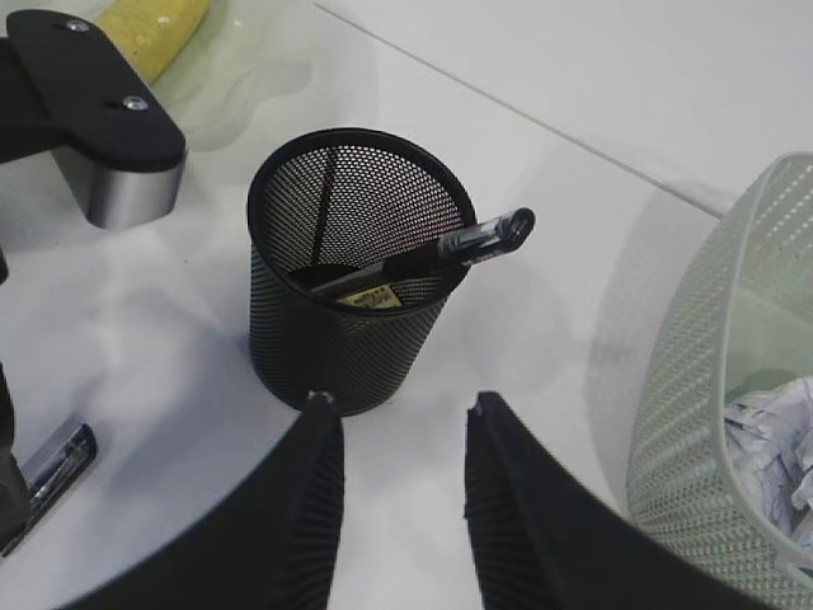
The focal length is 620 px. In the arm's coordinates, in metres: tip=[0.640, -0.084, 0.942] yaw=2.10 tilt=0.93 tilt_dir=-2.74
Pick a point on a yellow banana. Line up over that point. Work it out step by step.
Yellow banana: at (155, 27)
Going straight down, the gripper lands at: (328, 524)
Offset right in the image: about -0.109 m
Offset up in the image: about 0.256 m
Image right, in the arm's axes = (cos(yaw), sin(yaw)) = (cos(2.10), sin(2.10)) = (-0.505, 0.863)
Image up, in the arm's axes = (-sin(yaw), cos(yaw)) = (-0.863, -0.505)
Move = offset right * image right + offset up * image up = -0.109 * (-0.505, 0.863) + 0.256 * (-0.863, -0.505) = (-0.166, -0.223) m
New position = tip + move = (0.640, -0.084) + (-0.166, -0.223) = (0.474, -0.307) m
Distance to move = sqrt((-0.166)^2 + (-0.223)^2) = 0.278 m
Lined up already (within 0.02 m)? 0.278 >= 0.02, so no
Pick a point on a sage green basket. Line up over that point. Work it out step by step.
Sage green basket: at (712, 421)
Going straight down, the gripper lands at: (328, 524)
Offset right in the image: about 0.128 m
Offset up in the image: about 0.026 m
Image right, in the arm's axes = (cos(yaw), sin(yaw)) = (cos(2.10), sin(2.10)) = (-0.505, 0.863)
Image up, in the arm's axes = (-sin(yaw), cos(yaw)) = (-0.863, -0.505)
Move = offset right * image right + offset up * image up = 0.128 * (-0.505, 0.863) + 0.026 * (-0.863, -0.505) = (-0.087, 0.097) m
New position = tip + move = (0.640, -0.084) + (-0.087, 0.097) = (0.553, 0.013) m
Distance to move = sqrt((-0.087)^2 + 0.097^2) = 0.130 m
Lined up already (within 0.02 m)? 0.130 >= 0.02, so no
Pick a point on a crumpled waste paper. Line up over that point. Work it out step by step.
Crumpled waste paper: at (775, 439)
Going straight down, the gripper lands at: (328, 524)
Offset right in the image: about 0.203 m
Offset up in the image: about 0.036 m
Image right, in the arm's axes = (cos(yaw), sin(yaw)) = (cos(2.10), sin(2.10)) = (-0.505, 0.863)
Image up, in the arm's axes = (-sin(yaw), cos(yaw)) = (-0.863, -0.505)
Move = offset right * image right + offset up * image up = 0.203 * (-0.505, 0.863) + 0.036 * (-0.863, -0.505) = (-0.134, 0.157) m
New position = tip + move = (0.640, -0.084) + (-0.134, 0.157) = (0.506, 0.073) m
Distance to move = sqrt((-0.134)^2 + 0.157^2) = 0.206 m
Lined up already (within 0.02 m)? 0.206 >= 0.02, so no
